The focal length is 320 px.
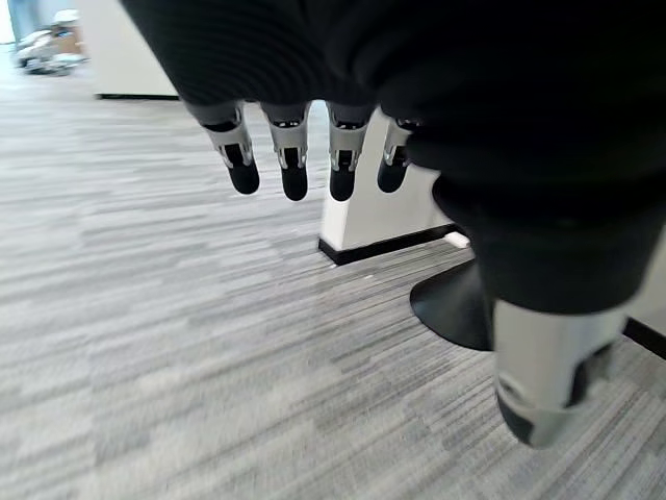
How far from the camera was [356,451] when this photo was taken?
1.638 ft

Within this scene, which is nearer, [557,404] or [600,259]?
[600,259]

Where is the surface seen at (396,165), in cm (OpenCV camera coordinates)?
(2.9, -5.3, 16.6)

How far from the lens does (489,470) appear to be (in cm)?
49.4

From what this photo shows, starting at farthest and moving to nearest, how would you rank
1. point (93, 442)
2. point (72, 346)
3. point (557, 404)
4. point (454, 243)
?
point (454, 243), point (72, 346), point (93, 442), point (557, 404)

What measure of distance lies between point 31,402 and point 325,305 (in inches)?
21.40

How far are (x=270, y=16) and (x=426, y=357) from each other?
67.0 centimetres

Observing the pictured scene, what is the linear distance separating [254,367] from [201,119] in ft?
1.898

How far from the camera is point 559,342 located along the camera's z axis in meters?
0.067

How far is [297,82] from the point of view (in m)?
0.072

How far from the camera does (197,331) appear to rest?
2.222 ft

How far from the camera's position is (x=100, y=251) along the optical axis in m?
0.885

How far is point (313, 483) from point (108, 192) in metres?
1.236

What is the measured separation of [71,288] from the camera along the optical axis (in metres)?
0.762

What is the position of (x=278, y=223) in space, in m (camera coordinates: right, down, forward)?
(-0.203, -0.147, 1.064)

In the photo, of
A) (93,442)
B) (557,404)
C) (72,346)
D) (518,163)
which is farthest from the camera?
(72,346)

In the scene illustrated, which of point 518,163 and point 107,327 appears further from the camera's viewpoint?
point 107,327

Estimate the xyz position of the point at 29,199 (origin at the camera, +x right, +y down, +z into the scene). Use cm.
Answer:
(-107.0, -23.7, 111.5)

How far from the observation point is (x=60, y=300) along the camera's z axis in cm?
72.8

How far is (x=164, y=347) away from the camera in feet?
2.104

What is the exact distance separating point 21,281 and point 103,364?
39.2 centimetres

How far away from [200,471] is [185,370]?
19.0 cm
